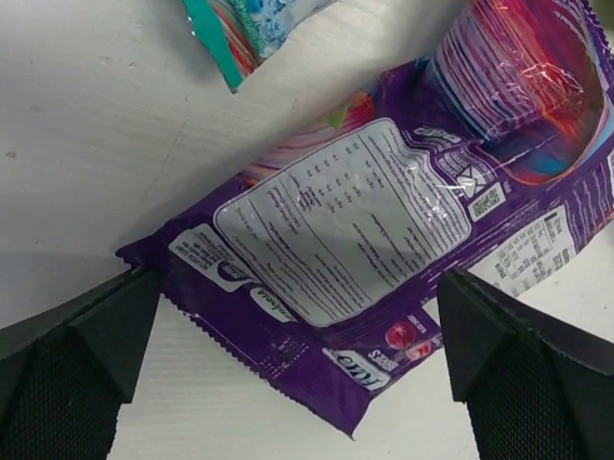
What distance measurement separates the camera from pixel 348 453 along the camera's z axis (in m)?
0.23

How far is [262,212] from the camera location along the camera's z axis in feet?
0.45

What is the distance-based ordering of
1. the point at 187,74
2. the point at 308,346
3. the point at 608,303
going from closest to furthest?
the point at 187,74 < the point at 308,346 < the point at 608,303

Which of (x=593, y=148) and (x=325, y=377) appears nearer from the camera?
(x=593, y=148)

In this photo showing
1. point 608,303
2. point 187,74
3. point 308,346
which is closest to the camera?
point 187,74

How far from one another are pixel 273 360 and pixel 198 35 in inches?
4.46

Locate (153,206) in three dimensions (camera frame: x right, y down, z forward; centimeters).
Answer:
(-4.6, -0.7, 14.7)

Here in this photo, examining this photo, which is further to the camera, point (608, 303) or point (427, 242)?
point (608, 303)

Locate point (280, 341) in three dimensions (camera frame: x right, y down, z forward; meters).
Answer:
(-0.010, 0.039, 0.174)

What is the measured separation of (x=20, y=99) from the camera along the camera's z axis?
0.401ft

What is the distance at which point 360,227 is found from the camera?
0.14 meters

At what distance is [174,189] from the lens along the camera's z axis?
0.485ft

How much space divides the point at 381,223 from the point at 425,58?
59 mm

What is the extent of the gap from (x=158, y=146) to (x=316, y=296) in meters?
0.07

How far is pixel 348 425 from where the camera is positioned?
0.704ft

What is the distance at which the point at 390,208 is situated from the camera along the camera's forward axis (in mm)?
136

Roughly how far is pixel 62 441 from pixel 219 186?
0.268ft

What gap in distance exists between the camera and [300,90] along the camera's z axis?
0.15 meters

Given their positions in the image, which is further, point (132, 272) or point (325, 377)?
point (325, 377)

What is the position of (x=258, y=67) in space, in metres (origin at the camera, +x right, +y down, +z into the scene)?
(-0.013, -0.043, 0.130)

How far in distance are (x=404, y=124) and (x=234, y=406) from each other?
0.13 metres

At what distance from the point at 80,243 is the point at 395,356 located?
120 millimetres

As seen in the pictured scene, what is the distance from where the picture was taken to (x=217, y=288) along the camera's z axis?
0.15 meters
